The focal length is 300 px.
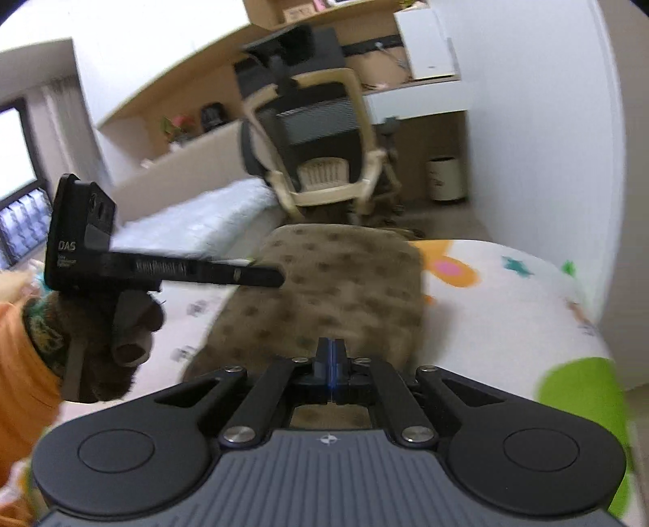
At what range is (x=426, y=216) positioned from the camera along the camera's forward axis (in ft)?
5.665

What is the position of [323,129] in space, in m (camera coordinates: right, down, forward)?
(-0.031, -0.561, 1.060)

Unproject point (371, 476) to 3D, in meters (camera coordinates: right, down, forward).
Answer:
(0.007, 0.036, 0.046)

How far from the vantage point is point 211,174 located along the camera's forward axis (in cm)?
155.7

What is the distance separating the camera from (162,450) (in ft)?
0.152

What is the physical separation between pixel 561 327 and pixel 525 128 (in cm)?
63.0

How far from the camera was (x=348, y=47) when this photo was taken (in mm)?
1502

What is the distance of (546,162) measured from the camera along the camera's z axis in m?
0.534

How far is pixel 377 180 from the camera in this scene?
1100 mm

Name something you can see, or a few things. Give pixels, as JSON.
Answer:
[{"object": "dotted garment", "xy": [337, 292]}, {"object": "orange sleeve", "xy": [20, 357]}]

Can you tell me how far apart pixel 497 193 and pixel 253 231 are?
0.975 m

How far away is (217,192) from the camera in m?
1.483

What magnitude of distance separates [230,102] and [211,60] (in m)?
0.357

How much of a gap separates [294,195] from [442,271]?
0.976 meters

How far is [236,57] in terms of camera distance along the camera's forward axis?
1.556 m

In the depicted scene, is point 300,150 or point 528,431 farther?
point 300,150

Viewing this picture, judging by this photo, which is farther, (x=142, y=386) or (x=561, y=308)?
(x=142, y=386)

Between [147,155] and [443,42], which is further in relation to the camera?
[147,155]
